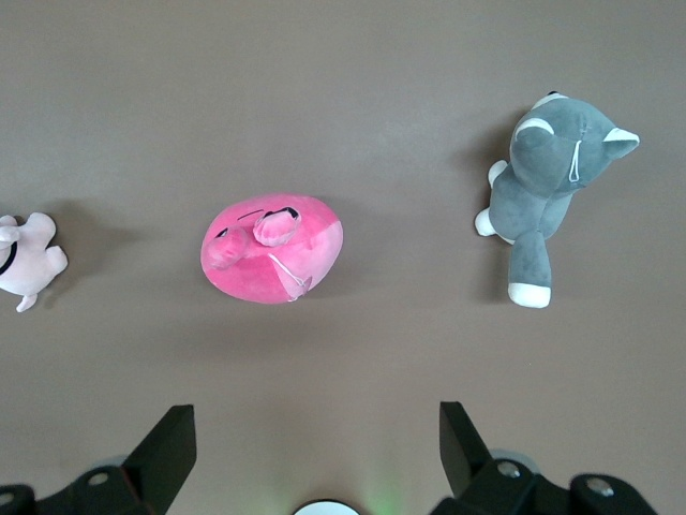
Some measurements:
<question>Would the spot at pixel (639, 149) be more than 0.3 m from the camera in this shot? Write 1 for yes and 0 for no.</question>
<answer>1</answer>
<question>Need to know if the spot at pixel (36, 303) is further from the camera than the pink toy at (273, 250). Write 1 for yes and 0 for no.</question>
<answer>1</answer>
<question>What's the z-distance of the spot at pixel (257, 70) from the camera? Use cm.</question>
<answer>59.9 cm</answer>
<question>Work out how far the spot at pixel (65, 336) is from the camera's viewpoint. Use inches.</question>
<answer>26.2 in</answer>
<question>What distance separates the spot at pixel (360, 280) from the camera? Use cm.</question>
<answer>64.6 cm</answer>
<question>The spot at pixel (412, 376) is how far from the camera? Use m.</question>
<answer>0.670 m</answer>
